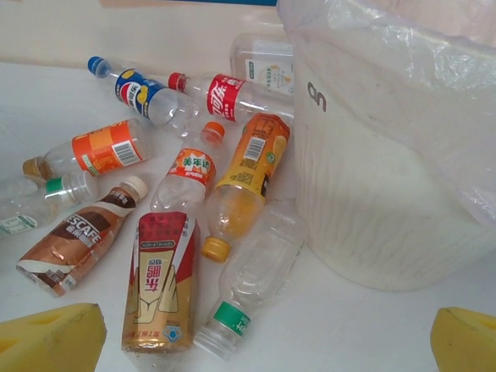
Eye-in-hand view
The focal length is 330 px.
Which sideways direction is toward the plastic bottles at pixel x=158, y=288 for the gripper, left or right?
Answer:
Left.
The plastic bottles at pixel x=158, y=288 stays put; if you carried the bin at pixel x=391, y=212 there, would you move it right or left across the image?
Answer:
Left.
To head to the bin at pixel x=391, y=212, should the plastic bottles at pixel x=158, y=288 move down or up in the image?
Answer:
Up.
